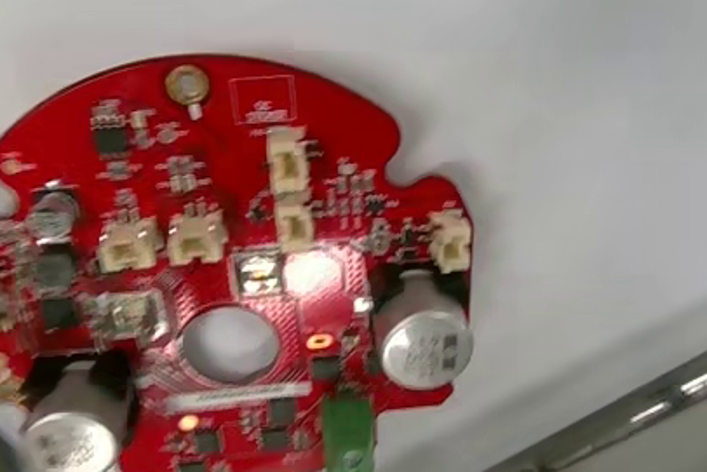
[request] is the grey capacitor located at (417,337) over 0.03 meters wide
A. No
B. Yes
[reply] A.
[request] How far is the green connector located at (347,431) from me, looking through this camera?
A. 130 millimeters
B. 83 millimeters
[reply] A.
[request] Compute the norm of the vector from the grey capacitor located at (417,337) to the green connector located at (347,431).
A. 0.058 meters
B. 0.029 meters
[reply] B.
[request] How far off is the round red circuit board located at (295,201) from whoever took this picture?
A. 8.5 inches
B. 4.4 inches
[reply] B.
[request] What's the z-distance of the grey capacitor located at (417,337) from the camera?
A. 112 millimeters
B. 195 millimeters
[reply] A.
